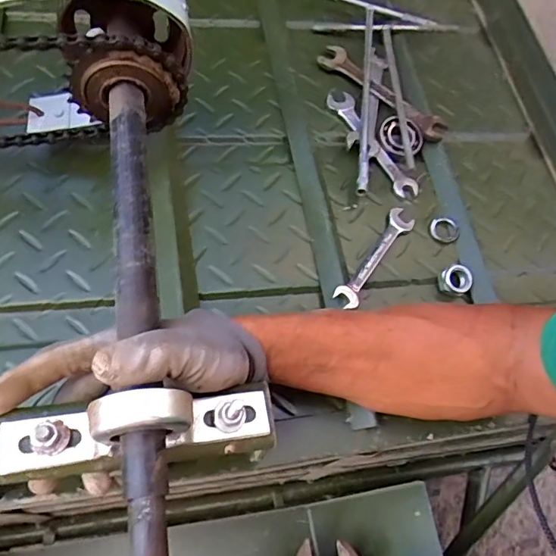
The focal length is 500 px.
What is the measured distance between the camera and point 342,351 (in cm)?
37.1

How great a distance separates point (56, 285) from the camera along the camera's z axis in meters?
0.432

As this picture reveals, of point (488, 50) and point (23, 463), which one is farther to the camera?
point (488, 50)

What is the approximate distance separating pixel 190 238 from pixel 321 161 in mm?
170

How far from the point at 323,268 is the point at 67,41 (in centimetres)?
27.5

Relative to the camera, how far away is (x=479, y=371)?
0.386m

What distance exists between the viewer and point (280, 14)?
2.053 feet

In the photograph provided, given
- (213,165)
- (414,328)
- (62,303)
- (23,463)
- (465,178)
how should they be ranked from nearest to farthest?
(23,463)
(414,328)
(62,303)
(213,165)
(465,178)

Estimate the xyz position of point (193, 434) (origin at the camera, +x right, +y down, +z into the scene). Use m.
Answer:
(-0.052, 0.097, 0.311)

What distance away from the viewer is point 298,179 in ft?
1.700

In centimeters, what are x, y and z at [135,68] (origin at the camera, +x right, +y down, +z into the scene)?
(-10.2, -15.0, 36.1)

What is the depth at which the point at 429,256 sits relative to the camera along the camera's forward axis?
509 mm

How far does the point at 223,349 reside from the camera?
318mm

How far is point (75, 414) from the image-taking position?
0.302 meters

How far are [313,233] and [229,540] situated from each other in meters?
0.361

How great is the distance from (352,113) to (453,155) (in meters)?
0.126

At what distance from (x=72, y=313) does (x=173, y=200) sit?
13.6 centimetres

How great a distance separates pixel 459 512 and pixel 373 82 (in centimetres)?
56.8

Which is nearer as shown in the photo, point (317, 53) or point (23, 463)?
point (23, 463)

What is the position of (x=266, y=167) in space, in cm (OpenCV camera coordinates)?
(-1.2, -11.4, 52.1)

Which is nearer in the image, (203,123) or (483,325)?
(483,325)

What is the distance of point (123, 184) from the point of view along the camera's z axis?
1.096ft

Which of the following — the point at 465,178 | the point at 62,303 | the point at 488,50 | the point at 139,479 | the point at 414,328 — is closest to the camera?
the point at 139,479
